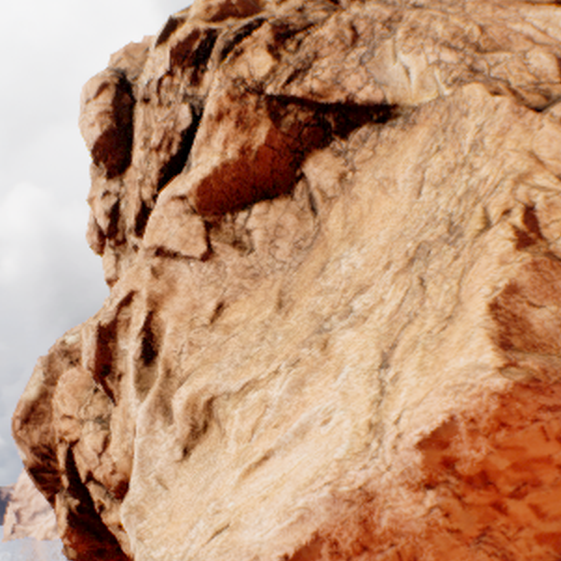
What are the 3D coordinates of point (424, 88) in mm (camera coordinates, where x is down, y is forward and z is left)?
(-5333, 19035, -3907)

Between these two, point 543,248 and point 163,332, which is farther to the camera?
point 163,332

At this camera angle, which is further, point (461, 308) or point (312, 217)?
point (312, 217)

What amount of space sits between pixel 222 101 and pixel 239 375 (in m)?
9.29

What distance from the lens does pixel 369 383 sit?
11657 millimetres

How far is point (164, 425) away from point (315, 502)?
196 inches

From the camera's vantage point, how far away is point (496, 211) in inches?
524

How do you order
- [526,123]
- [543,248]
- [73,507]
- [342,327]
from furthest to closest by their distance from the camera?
1. [73,507]
2. [526,123]
3. [342,327]
4. [543,248]

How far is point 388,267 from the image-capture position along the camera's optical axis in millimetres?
14221

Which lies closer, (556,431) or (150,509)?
(556,431)

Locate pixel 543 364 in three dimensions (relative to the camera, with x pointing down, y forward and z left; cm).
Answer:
(146, 1048, -421)

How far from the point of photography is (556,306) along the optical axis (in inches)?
460

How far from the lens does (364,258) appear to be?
14.8 metres

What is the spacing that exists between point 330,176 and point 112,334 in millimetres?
7875

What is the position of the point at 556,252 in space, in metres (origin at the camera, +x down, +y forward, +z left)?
(-0.41, 12.56, -5.13)

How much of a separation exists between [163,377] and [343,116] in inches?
386

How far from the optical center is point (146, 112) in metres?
22.1

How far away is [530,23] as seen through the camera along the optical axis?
20982 millimetres

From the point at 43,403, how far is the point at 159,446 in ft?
73.0

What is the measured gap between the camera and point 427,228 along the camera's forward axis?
1442 cm

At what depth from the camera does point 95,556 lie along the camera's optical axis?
852 inches

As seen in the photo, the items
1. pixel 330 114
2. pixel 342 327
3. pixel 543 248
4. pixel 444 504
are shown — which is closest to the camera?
pixel 444 504

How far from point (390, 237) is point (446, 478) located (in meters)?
6.48
